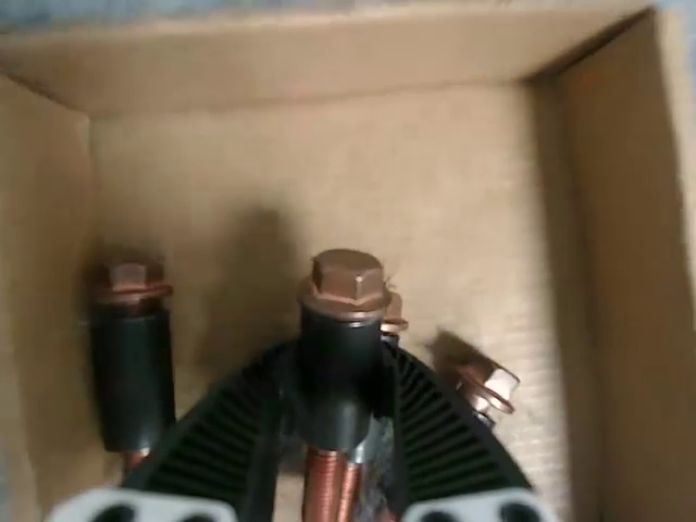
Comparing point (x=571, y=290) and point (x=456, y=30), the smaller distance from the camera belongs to point (x=456, y=30).
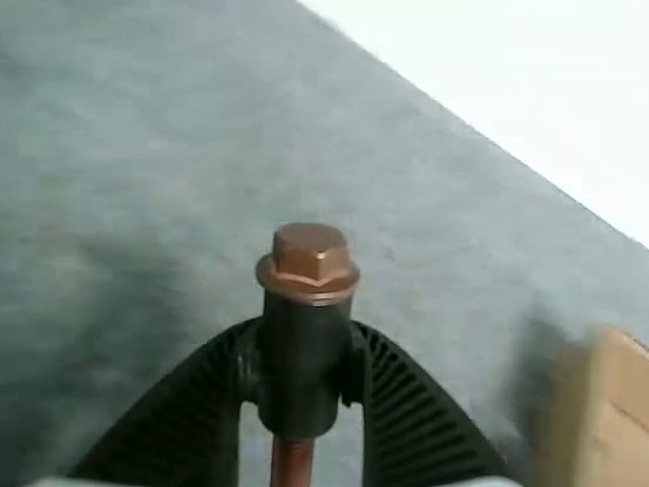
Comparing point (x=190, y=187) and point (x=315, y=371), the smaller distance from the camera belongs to point (x=315, y=371).
